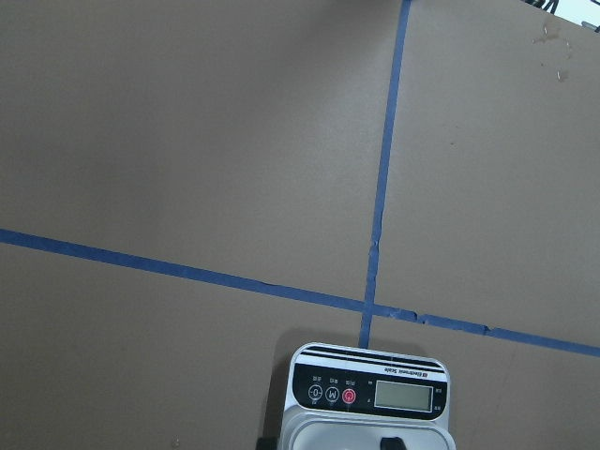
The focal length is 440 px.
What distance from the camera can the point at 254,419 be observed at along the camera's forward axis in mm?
354

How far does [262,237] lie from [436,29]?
1.013 ft

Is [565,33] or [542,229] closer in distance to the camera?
[542,229]

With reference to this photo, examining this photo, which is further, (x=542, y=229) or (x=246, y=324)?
(x=542, y=229)

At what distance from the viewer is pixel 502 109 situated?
487 millimetres

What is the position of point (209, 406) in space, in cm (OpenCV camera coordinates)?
(-7.2, 14.2, 34.7)

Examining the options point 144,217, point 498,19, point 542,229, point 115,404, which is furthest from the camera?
point 498,19

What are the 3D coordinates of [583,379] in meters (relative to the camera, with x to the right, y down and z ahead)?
(0.295, 0.158, 0.452)

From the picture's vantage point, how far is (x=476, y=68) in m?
0.487

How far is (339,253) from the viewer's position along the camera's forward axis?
15.81 inches

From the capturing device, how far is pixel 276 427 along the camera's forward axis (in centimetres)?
35.8

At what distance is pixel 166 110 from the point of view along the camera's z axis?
38.1cm

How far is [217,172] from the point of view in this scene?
38.3 cm

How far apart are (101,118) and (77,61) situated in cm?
5.4

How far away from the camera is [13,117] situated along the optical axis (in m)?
0.345

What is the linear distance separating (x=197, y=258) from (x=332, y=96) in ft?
0.673

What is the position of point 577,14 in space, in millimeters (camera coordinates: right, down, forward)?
(361, -278, 563)

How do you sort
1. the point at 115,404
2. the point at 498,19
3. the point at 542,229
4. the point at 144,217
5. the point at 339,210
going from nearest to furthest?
the point at 115,404 < the point at 144,217 < the point at 339,210 < the point at 542,229 < the point at 498,19

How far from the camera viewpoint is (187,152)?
0.379 metres

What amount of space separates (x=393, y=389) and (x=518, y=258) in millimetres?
203

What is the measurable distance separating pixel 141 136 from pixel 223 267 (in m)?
0.132

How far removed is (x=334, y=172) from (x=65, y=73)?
246mm
